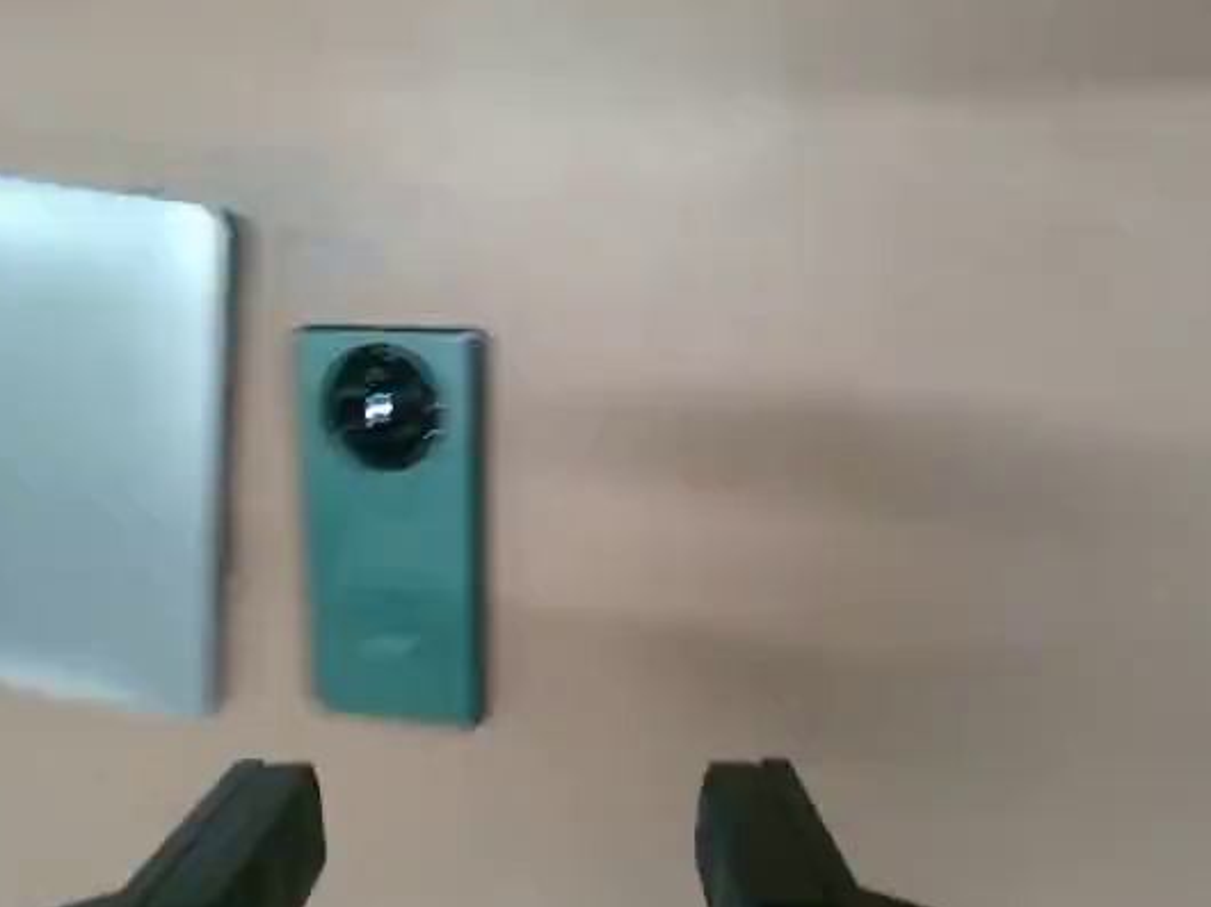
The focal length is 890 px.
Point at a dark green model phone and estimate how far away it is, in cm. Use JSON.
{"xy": [391, 531], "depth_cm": 33.2}
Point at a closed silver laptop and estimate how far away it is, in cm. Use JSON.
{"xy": [21, 517], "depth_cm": 36.1}
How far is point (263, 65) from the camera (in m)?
0.309
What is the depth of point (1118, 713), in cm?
30.9
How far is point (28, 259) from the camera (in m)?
0.333
